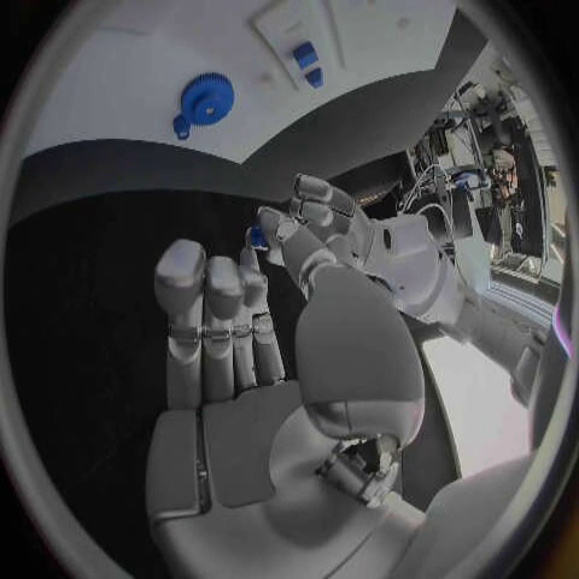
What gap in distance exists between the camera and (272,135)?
25.6 centimetres

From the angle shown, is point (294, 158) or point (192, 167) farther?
point (294, 158)

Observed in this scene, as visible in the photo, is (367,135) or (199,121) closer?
(199,121)

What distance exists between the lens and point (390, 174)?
3.247 feet

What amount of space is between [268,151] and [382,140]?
0.346 m

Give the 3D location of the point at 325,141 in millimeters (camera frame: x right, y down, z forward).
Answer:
(99, -287, 329)

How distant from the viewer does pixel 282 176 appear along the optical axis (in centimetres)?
48.2

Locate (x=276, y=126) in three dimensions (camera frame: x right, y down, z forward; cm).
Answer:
(-1.4, -22.9, 23.3)

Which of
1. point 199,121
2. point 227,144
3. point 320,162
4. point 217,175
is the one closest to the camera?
point 199,121

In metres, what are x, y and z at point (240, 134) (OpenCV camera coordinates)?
(-0.073, -0.207, 0.221)

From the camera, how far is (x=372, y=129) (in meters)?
0.296

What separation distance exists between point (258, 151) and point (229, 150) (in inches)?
2.76

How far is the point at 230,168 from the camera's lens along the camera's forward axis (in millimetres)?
319

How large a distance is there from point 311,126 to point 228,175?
0.692 feet

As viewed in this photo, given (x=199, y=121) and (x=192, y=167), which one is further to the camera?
(x=192, y=167)

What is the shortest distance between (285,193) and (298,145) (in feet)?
1.125

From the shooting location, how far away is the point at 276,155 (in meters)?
0.339

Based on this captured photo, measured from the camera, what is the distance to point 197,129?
16.9cm

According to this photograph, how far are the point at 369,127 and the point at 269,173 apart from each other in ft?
0.942

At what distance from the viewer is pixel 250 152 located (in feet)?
0.937

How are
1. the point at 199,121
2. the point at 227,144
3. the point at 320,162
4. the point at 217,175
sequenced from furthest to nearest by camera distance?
1. the point at 320,162
2. the point at 217,175
3. the point at 227,144
4. the point at 199,121

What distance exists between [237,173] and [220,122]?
0.592 ft

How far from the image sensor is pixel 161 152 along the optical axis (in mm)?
171
